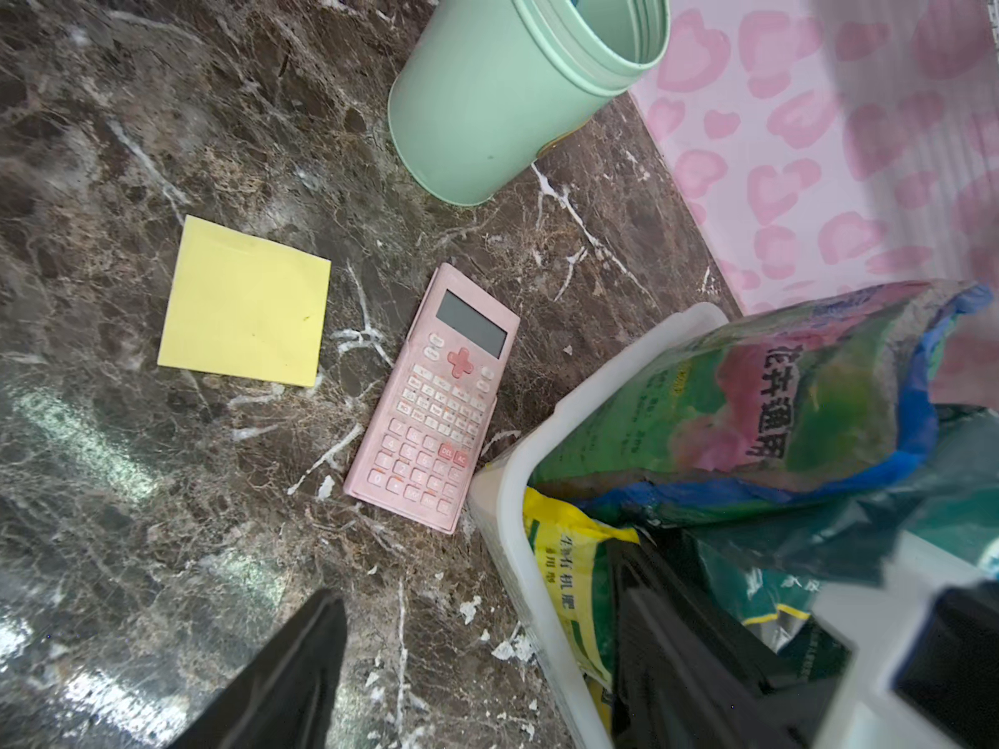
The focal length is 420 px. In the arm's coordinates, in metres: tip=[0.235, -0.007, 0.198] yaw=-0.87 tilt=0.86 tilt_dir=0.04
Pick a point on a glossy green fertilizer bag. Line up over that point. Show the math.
Glossy green fertilizer bag: pixel (782, 412)
Spot straight below the gripper: (299, 515)
Error right in the picture ≈ 0.139 m
Error up in the picture ≈ 0.047 m
Picture right, in the arm's axes = (cos(yaw), sin(yaw)) = (cos(-0.87), sin(-0.87)) = (0.645, -0.764)
Picture up, in the arm's axes = (-sin(yaw), cos(yaw)) = (0.764, 0.645)
Move = error right × picture right + error up × picture up = 0.139 × (0.645, -0.764) + 0.047 × (0.764, 0.645) = (0.126, -0.076) m
Target = tip + move = (0.235, -0.007) + (0.126, -0.076) = (0.361, -0.083) m
Distance to move = √(0.126² + (-0.076)²) = 0.147 m
Lined up before moving (within 0.02 m)? 0.147 ≥ 0.02, so no
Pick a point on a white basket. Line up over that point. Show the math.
White basket: pixel (499, 485)
Spot straight below the gripper: (299, 515)
Error right in the picture ≈ 0.070 m
Error up in the picture ≈ 0.018 m
Picture right, in the arm's axes = (cos(yaw), sin(yaw)) = (cos(-0.87), sin(-0.87)) = (0.645, -0.764)
Picture up, in the arm's axes = (-sin(yaw), cos(yaw)) = (0.764, 0.645)
Move = error right × picture right + error up × picture up = 0.070 × (0.645, -0.764) + 0.018 × (0.764, 0.645) = (0.059, -0.042) m
Target = tip + move = (0.235, -0.007) + (0.059, -0.042) = (0.294, -0.049) m
Distance to move = √(0.059² + (-0.042)²) = 0.072 m
Lined up before moving (within 0.02 m)? 0.072 ≥ 0.02, so no
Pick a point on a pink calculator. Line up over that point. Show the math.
Pink calculator: pixel (419, 450)
Spot straight below the gripper: (299, 515)
Error right in the picture ≈ 0.068 m
Error up in the picture ≈ 0.034 m
Picture right, in the arm's axes = (cos(yaw), sin(yaw)) = (cos(-0.87), sin(-0.87)) = (0.645, -0.764)
Picture up, in the arm's axes = (-sin(yaw), cos(yaw)) = (0.764, 0.645)
Move = error right × picture right + error up × picture up = 0.068 × (0.645, -0.764) + 0.034 × (0.764, 0.645) = (0.070, -0.030) m
Target = tip + move = (0.235, -0.007) + (0.070, -0.030) = (0.305, -0.037) m
Distance to move = √(0.070² + (-0.030)²) = 0.076 m
Lined up before moving (within 0.02 m)? 0.076 ≥ 0.02, so no
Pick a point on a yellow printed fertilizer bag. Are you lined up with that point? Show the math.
Yellow printed fertilizer bag: pixel (565, 537)
Spot straight below the gripper: (299, 515)
Error right in the picture ≈ 0.105 m
Error up in the picture ≈ -0.007 m
Picture right, in the arm's axes = (cos(yaw), sin(yaw)) = (cos(-0.87), sin(-0.87)) = (0.645, -0.764)
Picture up, in the arm's axes = (-sin(yaw), cos(yaw)) = (0.764, 0.645)
Move = error right × picture right + error up × picture up = 0.105 × (0.645, -0.764) + (-0.007) × (0.764, 0.645) = (0.062, -0.085) m
Target = tip + move = (0.235, -0.007) + (0.062, -0.085) = (0.297, -0.092) m
Distance to move = √(0.062² + (-0.085)²) = 0.105 m
Lined up (within 0.02 m)? 0.105 ≥ 0.02, so no
